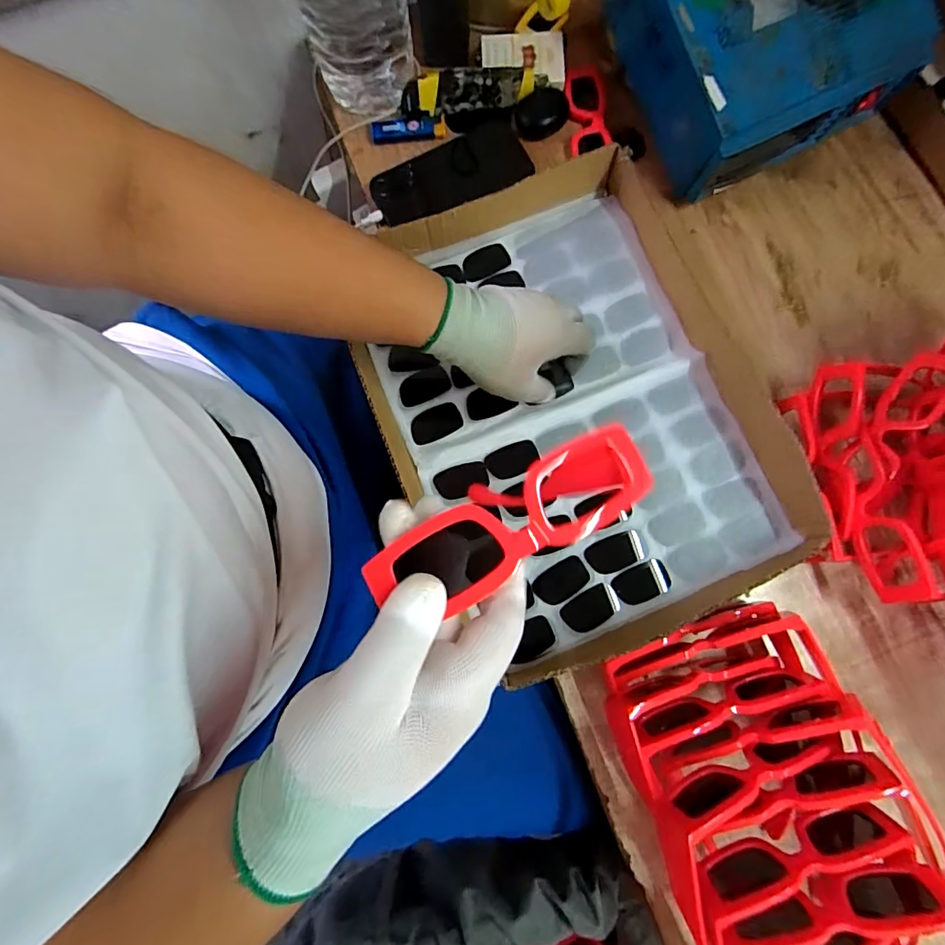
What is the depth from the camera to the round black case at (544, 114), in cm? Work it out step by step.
Edge pixels: (513, 112), (569, 112)
Real span parallel to the image plane ≈ 6.0 cm
Span in pixels = 569 − 513 = 56 px
Focal length ≈ 480 px
Distance = focal length × real span ÷ span in pixels = 480 × 6.0 ÷ 56 = 51.4 cm
